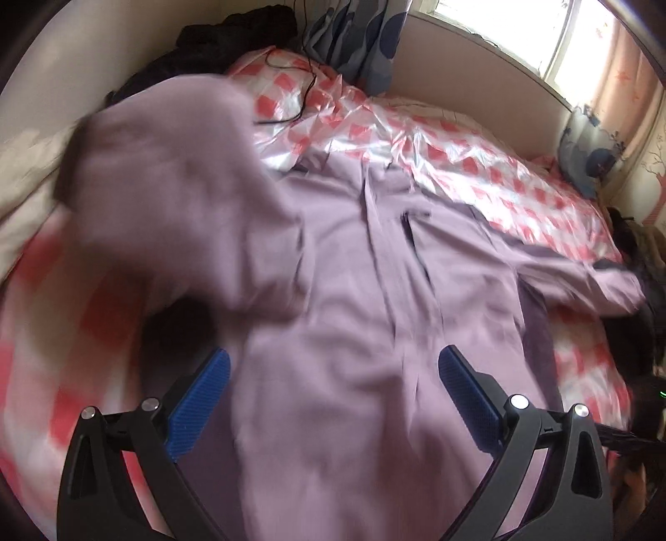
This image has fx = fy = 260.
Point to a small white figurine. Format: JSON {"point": null}
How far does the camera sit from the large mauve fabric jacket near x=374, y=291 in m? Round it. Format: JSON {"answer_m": 0.29}
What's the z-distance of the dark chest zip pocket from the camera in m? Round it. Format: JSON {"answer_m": 0.35}
